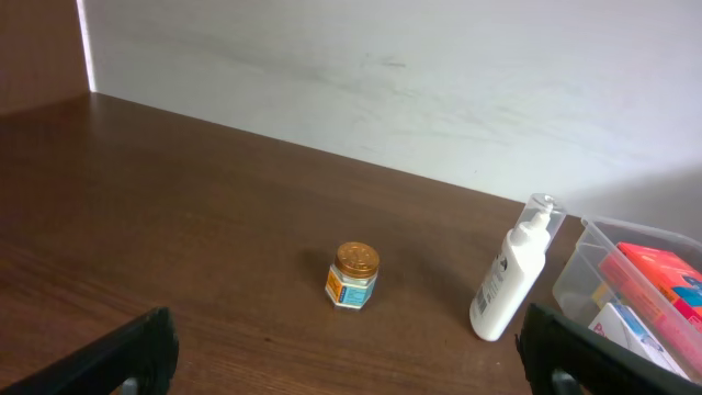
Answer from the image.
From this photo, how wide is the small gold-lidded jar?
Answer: Approx. 0.041 metres.
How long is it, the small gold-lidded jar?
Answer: Approx. 0.060 metres.
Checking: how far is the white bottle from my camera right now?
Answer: Approx. 0.290 metres.
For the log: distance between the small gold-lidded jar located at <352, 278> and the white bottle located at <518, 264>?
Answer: Approx. 0.138 metres.
